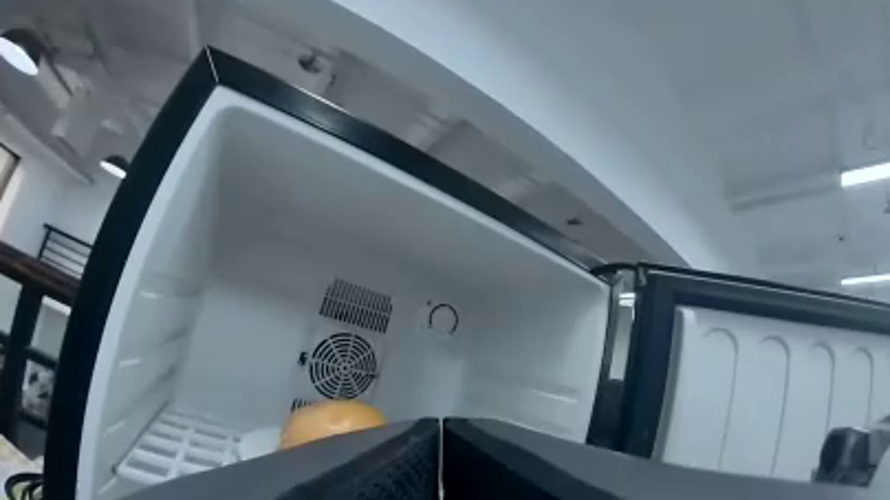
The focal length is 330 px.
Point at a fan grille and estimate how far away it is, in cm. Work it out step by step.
Pixel: (340, 362)
Opposite edges: (309, 365), (377, 365)
Size in the image = 377 − 309 = 68 px
Physical size ≈ 8.5 cm
Depth = focal length × physical size ÷ size in the image = 330 × 8.5 ÷ 68 = 41.2 cm
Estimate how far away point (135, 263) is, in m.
0.139
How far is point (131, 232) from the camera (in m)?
0.139
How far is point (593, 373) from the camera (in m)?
0.307
